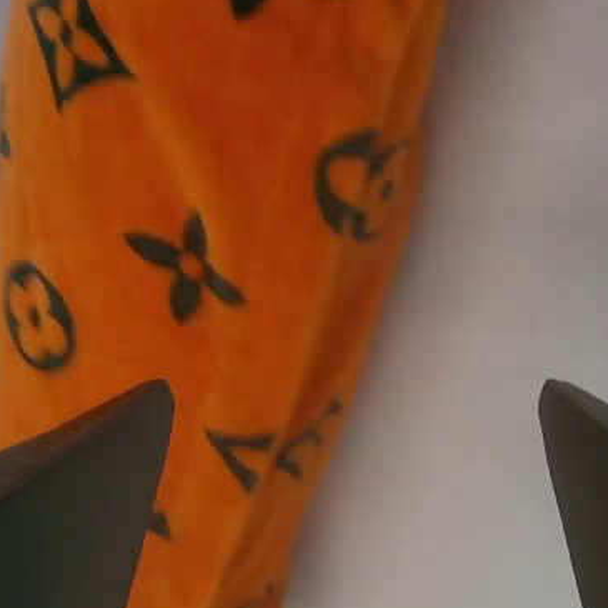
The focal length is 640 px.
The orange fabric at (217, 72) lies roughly 18 centimetres from the fingertips.
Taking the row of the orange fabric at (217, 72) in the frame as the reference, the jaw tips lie below it.
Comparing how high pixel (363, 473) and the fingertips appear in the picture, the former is lower.
